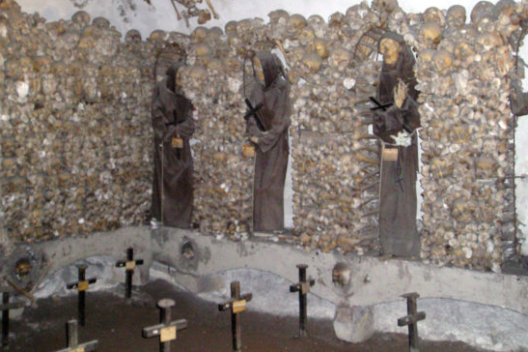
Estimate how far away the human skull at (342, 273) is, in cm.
542.2
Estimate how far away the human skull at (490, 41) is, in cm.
470.7
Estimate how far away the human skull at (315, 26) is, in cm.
588.3
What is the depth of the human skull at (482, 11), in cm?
488.7
